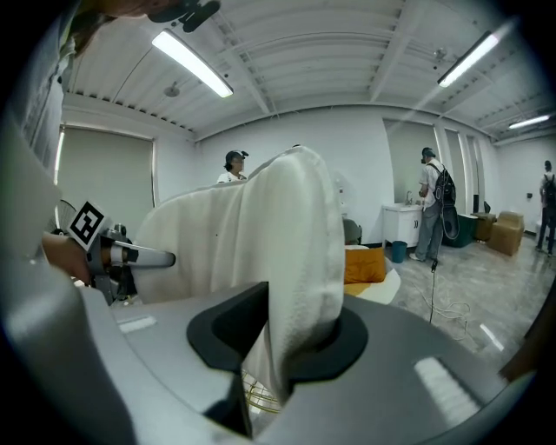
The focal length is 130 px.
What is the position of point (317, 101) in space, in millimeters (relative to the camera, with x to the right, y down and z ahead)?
(644, -2122, 1826)

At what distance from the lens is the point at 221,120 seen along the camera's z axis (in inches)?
90.61

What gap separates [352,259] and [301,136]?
2.192 m

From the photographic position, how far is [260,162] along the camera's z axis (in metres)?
2.431

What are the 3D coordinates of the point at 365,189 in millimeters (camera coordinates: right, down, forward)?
(1460, -542, 2034)

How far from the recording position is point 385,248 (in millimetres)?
2007

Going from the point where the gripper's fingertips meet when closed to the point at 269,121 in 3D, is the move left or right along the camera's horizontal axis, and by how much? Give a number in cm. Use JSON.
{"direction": "left", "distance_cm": 22.5}

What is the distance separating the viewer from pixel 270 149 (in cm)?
233.8

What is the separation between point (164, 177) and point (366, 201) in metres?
3.817

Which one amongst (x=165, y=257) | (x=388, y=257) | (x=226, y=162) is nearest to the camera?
(x=165, y=257)

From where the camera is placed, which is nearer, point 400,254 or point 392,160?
point 400,254

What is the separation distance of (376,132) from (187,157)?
399.0cm

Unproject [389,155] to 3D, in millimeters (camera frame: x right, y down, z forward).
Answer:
(1948, -1171, 1826)

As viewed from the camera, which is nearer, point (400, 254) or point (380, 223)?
point (400, 254)

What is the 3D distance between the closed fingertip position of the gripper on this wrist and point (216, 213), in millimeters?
130

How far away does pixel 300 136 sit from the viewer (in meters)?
2.171

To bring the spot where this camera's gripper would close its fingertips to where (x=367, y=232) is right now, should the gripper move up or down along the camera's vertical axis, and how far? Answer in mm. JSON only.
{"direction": "down", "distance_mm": 172}

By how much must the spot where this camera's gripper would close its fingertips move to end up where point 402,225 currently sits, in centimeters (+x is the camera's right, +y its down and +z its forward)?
(183.5, 2.9, 146.0)

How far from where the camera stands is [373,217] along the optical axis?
2.070 meters

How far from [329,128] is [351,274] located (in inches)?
93.10

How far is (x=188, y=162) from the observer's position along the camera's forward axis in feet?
8.394

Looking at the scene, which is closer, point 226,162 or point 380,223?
point 226,162

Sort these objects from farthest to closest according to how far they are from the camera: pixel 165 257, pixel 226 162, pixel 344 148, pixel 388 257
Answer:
1. pixel 344 148
2. pixel 388 257
3. pixel 226 162
4. pixel 165 257

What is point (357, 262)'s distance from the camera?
3.847ft

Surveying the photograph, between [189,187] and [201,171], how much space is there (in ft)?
1.560

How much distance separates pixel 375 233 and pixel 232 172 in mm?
2531

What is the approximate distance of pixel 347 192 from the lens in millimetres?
2121
